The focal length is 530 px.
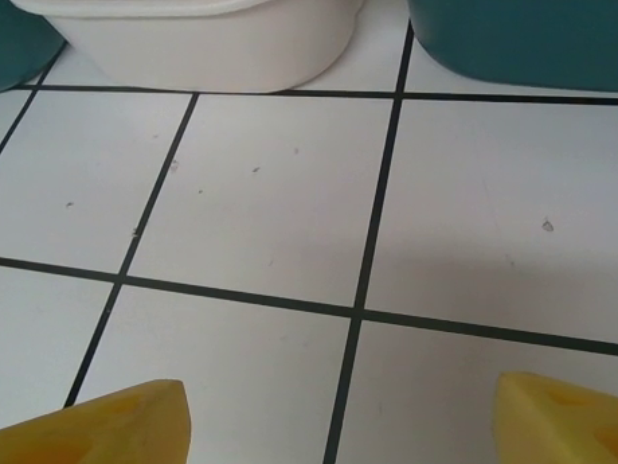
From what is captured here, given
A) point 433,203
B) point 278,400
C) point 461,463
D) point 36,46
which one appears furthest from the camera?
point 36,46

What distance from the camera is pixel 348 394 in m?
0.18

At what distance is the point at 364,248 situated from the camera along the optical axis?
0.20m

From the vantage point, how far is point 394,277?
19.2 cm

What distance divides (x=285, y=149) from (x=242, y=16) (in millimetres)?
59

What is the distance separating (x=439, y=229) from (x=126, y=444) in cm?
14.8

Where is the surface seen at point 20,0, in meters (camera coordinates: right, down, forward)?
(-0.118, -0.095, 0.216)

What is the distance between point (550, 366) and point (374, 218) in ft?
0.26

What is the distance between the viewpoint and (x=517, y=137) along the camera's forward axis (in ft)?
0.68

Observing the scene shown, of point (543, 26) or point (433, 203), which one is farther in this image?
point (433, 203)

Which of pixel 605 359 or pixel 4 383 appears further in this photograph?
pixel 4 383

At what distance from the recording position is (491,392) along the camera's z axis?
0.548 ft

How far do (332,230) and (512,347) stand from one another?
7.7 centimetres

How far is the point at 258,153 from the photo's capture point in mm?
233

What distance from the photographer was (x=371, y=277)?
194 mm

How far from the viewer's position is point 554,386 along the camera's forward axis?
0.08 metres

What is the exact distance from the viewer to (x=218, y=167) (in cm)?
23.5

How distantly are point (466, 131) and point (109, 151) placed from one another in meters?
0.17

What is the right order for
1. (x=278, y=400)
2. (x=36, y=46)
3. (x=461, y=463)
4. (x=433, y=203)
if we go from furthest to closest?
(x=36, y=46)
(x=433, y=203)
(x=278, y=400)
(x=461, y=463)

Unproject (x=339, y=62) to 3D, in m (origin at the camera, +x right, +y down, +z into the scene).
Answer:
(0.014, -0.080, 0.247)

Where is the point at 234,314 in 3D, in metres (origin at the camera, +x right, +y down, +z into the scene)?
(-0.028, 0.030, 0.200)

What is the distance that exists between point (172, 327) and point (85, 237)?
0.06 metres

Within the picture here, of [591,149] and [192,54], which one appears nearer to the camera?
[591,149]
